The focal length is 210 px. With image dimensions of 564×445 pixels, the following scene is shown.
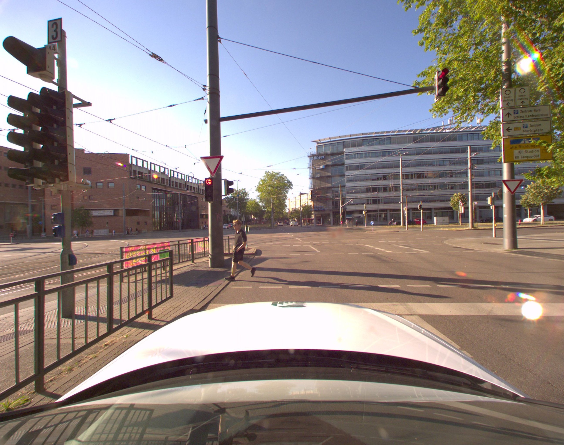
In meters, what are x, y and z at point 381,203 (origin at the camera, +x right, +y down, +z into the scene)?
(26.59, -4.95, 58.66)

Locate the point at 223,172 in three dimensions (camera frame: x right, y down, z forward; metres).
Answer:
(-2.29, -1.76, 7.72)

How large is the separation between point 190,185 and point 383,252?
269ft

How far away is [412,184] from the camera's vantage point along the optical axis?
57.5 m

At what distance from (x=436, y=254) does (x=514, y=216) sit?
74051 millimetres

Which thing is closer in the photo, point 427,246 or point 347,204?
point 427,246

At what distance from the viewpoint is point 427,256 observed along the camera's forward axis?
8.99 m

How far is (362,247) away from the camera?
12400 mm

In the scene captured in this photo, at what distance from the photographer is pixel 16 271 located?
27.5 ft

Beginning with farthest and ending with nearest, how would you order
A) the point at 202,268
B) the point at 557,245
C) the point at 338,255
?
1. the point at 557,245
2. the point at 338,255
3. the point at 202,268

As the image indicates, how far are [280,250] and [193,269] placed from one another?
5.23 m

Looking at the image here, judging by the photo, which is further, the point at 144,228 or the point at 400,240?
the point at 144,228

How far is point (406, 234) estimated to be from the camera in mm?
20655

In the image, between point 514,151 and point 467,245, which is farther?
point 467,245

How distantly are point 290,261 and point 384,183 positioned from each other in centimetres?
5811

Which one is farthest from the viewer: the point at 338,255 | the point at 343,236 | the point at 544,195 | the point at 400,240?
the point at 544,195

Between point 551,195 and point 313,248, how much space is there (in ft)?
111

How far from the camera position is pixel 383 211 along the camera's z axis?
2342 inches

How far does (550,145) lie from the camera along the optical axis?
9.82 meters

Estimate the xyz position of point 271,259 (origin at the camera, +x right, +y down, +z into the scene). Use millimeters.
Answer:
(-624, 1583, 8895)

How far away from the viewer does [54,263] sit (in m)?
9.85

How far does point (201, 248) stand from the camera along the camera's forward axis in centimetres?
921

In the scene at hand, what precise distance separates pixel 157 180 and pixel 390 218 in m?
69.8
